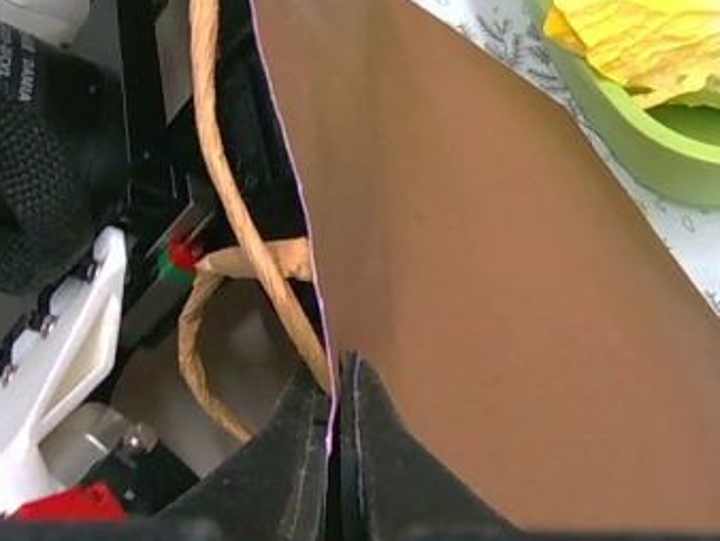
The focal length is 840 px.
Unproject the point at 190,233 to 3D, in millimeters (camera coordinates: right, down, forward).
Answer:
(-34, -7, 166)

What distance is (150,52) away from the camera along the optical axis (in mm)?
191

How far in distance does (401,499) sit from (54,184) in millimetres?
115

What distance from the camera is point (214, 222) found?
0.166 metres

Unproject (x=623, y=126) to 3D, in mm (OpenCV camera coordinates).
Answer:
(119, -65, 379)

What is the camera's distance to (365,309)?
14.3 centimetres

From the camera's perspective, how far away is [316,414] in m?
0.116

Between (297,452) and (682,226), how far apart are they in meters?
0.367

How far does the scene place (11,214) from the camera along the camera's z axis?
172 millimetres

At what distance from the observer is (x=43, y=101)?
17.1 centimetres

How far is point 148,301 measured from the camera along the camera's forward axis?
6.65 inches

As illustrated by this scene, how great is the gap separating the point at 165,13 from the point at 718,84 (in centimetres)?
28.1

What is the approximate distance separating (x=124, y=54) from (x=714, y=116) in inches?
13.53

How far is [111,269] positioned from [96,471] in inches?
1.68

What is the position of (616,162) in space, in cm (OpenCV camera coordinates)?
(13.5, -5.7, 44.4)

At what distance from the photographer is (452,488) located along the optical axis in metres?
0.090

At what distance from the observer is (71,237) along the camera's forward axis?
0.563ft

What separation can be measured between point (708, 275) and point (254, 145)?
0.314 metres
